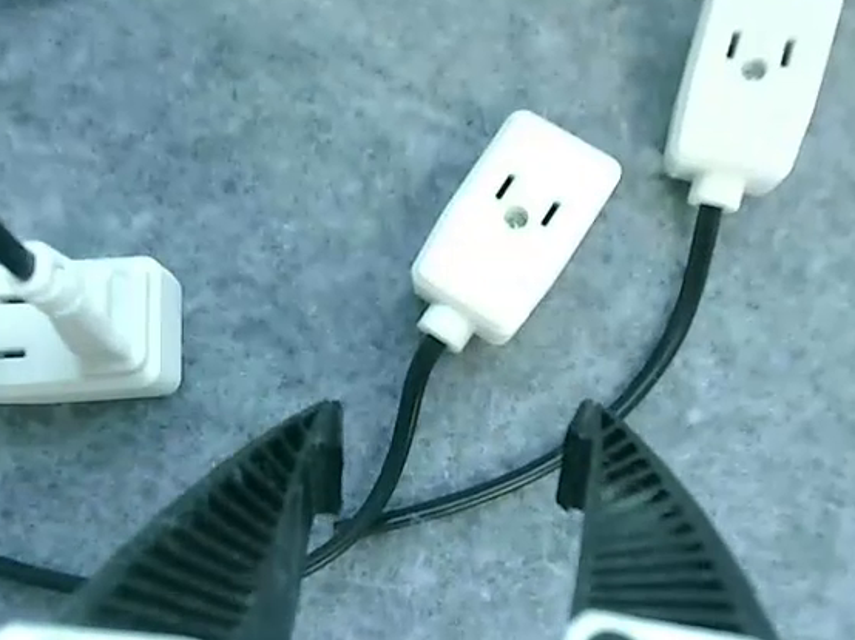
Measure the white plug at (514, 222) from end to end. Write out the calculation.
Actual span ≈ 5.7 cm
Opposite edges: (438, 337), (572, 136)
Span in pixels = √((572 − 438)² + (337 − 136)²) = 242 px
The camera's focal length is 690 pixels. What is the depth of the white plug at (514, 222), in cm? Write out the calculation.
Distance = focal length × actual span ÷ span in pixels = 690 × 5.7 ÷ 242 = 16.3 cm
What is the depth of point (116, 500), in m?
0.161
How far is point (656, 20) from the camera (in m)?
0.194
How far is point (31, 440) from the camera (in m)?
0.164
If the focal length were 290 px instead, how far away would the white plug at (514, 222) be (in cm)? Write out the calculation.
Distance = focal length × actual span ÷ span in pixels = 290 × 5.7 ÷ 242 = 6.8 cm
